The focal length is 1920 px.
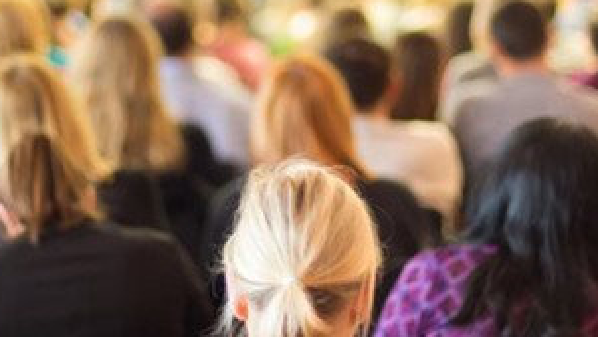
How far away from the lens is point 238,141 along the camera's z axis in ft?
25.9

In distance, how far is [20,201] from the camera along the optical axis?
397 centimetres

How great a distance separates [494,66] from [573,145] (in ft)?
16.0

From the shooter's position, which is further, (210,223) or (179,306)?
(210,223)

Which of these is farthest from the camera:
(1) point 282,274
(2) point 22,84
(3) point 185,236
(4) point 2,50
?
(4) point 2,50

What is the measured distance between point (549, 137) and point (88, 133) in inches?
79.4

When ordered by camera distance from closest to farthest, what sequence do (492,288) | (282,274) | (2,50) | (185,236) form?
(282,274) < (492,288) < (185,236) < (2,50)

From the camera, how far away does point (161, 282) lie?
164 inches

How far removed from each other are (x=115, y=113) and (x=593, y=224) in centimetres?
305

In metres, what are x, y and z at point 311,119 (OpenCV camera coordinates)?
(0.04, -0.14, 5.44)

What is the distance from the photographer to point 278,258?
247cm

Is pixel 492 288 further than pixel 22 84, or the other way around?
pixel 22 84

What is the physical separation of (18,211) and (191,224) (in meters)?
2.52

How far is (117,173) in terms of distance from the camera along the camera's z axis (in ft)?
18.6

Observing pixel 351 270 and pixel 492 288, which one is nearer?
pixel 351 270

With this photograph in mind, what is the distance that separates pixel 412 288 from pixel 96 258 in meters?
0.72

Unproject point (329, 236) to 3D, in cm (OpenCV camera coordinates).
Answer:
(4, 9, 248)

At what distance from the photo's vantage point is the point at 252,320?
2.51m

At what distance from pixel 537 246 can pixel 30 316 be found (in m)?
1.08

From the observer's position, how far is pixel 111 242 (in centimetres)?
407

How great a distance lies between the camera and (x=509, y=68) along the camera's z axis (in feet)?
24.6

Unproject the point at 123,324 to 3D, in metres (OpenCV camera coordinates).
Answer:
(-0.37, 0.33, 4.11)

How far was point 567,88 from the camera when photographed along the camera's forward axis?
734cm
